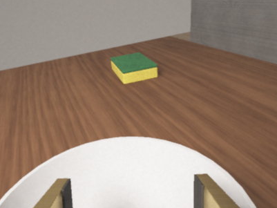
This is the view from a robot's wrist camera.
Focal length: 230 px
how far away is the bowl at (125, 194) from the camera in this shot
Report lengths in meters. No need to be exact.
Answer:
0.20 meters
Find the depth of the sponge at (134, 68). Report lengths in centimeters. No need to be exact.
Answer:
45 centimeters
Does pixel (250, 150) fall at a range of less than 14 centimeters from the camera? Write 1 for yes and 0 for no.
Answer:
0
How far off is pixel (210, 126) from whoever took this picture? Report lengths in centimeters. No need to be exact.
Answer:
30 centimeters
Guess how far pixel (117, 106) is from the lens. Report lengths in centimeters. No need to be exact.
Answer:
37 centimeters
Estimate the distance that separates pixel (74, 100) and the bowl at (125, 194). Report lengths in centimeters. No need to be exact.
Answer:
25 centimeters
